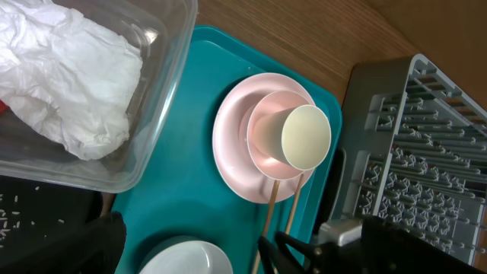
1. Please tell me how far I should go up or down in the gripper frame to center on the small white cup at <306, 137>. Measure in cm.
It's 5.4 cm down.
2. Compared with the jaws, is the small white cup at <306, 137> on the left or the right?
It's right for the small white cup at <306, 137>.
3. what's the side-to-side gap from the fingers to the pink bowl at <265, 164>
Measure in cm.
2.7 cm right or so.
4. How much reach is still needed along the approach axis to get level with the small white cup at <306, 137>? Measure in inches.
Around 7.4 in to go.
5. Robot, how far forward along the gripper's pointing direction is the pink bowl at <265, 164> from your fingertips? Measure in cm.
The pink bowl at <265, 164>: 20.5 cm.
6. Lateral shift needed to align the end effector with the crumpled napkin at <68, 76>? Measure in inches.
For the crumpled napkin at <68, 76>: 6.4 in left.
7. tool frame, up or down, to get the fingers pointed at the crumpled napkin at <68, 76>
Shift up.
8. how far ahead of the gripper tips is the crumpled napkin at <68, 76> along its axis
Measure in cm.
It's 15.7 cm.
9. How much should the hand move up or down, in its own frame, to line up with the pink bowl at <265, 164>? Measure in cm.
Move the gripper 10.2 cm down.
